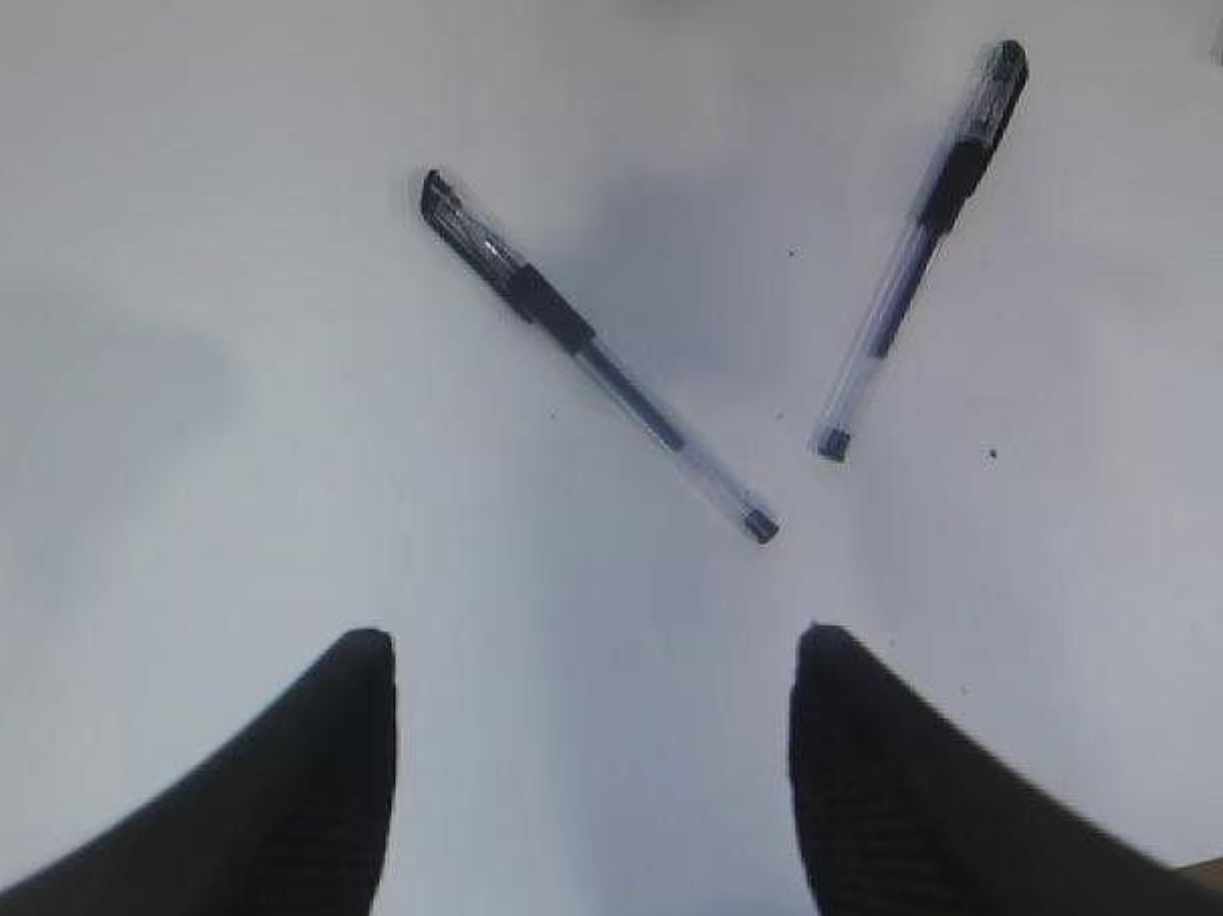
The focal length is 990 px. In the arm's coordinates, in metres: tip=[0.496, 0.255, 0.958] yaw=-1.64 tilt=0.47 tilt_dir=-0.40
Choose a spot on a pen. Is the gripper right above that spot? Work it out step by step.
Pen: pixel (525, 289)
Spot straight below the gripper: (488, 586)
Gap right in the picture ≈ 0.008 m
Gap up in the picture ≈ 0.090 m
Picture right, in the arm's axes = (cos(yaw), sin(yaw)) = (cos(-1.64), sin(-1.64)) = (-0.069, -0.998)
Picture up, in the arm's axes = (-sin(yaw), cos(yaw)) = (0.998, -0.069)
Move = gap right × picture right + gap up × picture up = 0.008 × (-0.069, -0.998) + 0.090 × (0.998, -0.069) = (0.089, -0.014) m
Target = tip + move = (0.496, 0.255) + (0.089, -0.014) = (0.585, 0.241) m
Distance to move = √(0.089² + (-0.014)²) = 0.090 m
Lined up (within 0.02 m)? 0.090 ≥ 0.02, so no
